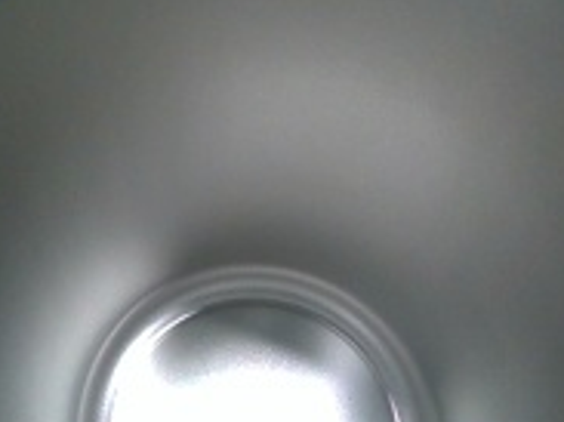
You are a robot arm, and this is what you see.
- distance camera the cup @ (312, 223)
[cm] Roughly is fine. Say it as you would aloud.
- thirteen centimetres
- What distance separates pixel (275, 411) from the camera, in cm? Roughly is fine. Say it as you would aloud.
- twelve centimetres
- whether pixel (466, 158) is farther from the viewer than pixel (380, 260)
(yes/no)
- no
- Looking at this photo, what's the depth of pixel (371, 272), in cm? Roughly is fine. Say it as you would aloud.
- thirteen centimetres
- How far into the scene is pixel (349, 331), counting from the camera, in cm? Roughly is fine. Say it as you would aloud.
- thirteen centimetres
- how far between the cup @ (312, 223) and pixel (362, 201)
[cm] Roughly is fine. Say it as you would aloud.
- one centimetre
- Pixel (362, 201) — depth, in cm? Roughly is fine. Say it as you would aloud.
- twelve centimetres
